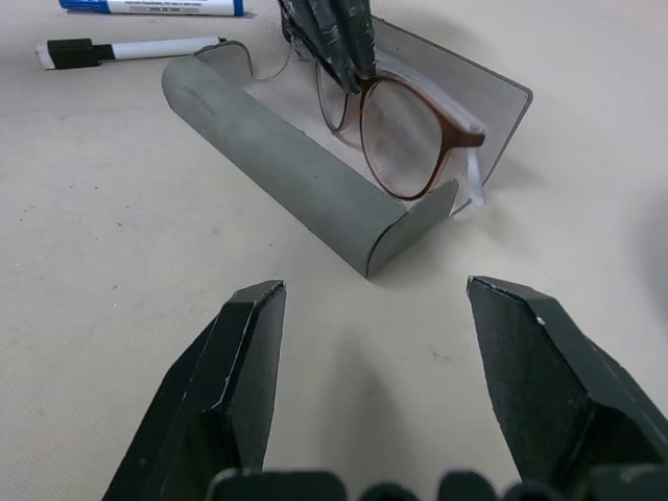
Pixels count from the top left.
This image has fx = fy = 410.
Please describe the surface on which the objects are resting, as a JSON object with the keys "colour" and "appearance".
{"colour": "off-white", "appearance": "flat with small dark specks"}

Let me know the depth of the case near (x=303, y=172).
15.8 cm

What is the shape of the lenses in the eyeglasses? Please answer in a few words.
Rounded, roughly oval

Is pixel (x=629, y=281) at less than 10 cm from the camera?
no

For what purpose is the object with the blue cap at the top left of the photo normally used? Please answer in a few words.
Writing or drawing

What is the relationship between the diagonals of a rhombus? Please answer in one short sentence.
The diagonals of a rhombus bisect each other at right angles.

